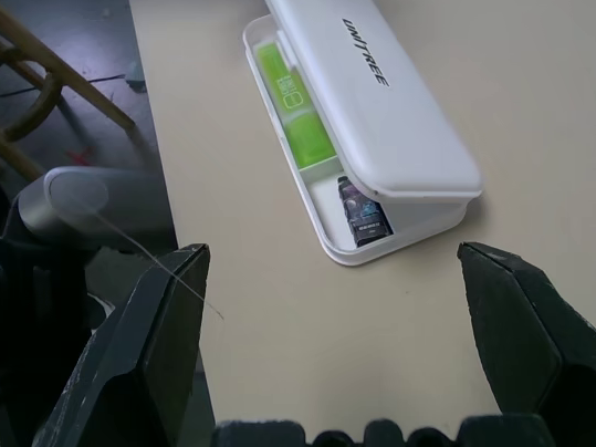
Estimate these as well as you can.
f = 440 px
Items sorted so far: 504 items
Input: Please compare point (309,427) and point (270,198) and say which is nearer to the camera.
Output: point (309,427)
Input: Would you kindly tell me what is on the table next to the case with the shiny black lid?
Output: The lid of the case is actually white, and there is nothing else on the table right next to it apart from the gripper's parts.
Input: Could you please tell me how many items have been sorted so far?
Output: 504 items.
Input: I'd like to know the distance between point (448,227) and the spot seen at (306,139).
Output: around 0.098 meters
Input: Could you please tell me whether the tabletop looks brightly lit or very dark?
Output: The tabletop looks brightly lit, while the floor beside it is darker.
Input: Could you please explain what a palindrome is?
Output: A palindrome is a word or phrase that reads the same forwards and backwards, such as "level".
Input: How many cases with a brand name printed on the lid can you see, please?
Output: Just one case.
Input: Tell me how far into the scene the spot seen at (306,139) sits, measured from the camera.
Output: around 0.267 meters
